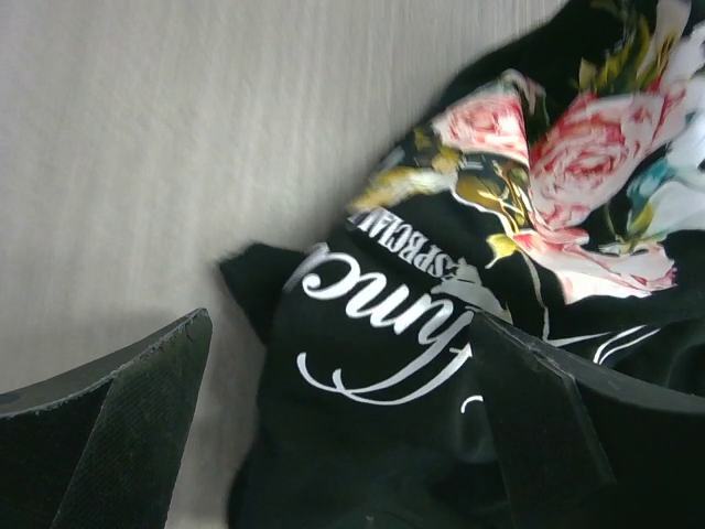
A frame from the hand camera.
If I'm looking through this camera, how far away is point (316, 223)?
approx. 22.1 centimeters
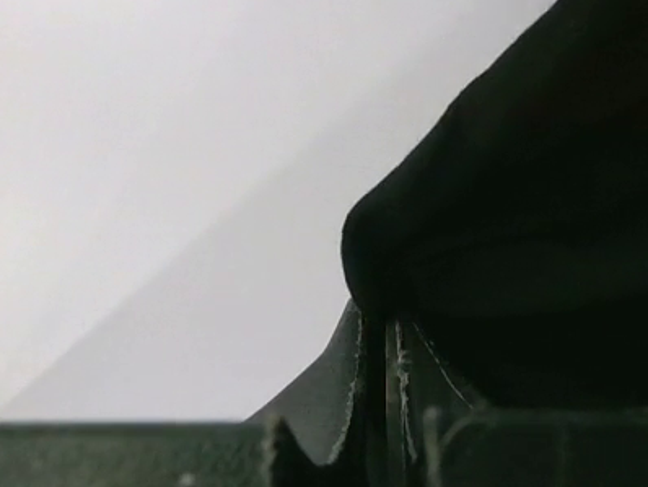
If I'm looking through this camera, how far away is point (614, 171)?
approx. 17.5 centimeters
